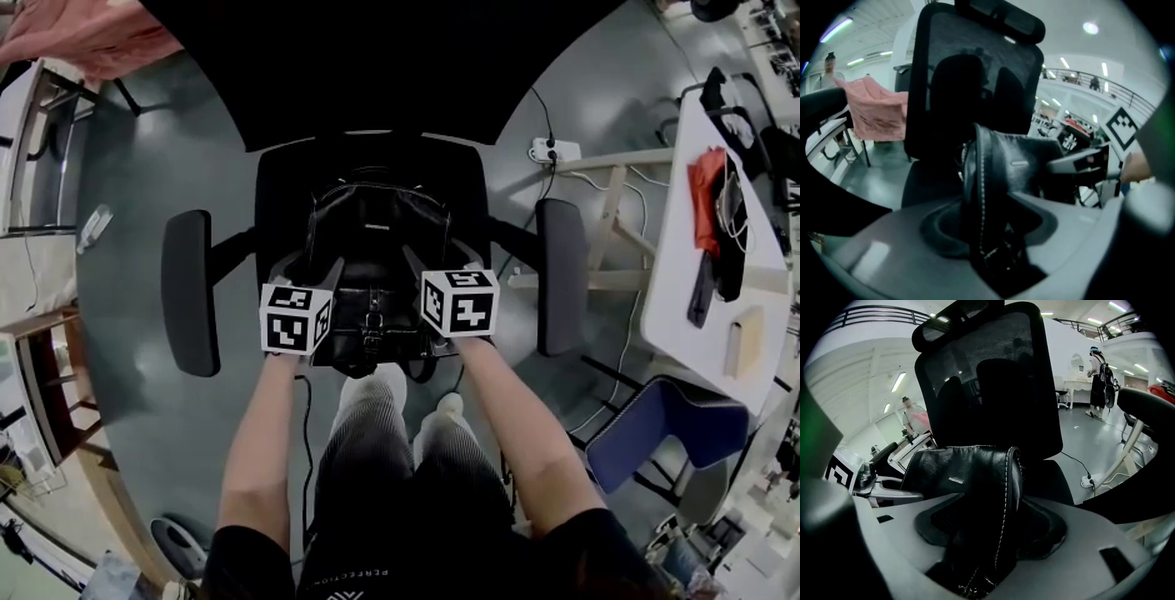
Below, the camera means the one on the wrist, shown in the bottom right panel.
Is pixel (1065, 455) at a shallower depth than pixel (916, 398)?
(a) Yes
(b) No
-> a
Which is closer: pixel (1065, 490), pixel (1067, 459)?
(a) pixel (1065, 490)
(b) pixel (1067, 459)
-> a
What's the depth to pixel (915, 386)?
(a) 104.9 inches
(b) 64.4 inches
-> a
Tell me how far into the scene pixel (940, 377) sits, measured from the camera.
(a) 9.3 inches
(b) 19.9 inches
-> a
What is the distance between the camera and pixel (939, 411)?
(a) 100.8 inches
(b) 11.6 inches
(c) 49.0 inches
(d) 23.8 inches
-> b
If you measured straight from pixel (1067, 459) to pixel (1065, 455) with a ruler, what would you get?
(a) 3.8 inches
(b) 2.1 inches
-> b
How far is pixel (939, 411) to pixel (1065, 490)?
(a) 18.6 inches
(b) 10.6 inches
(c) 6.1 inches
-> a
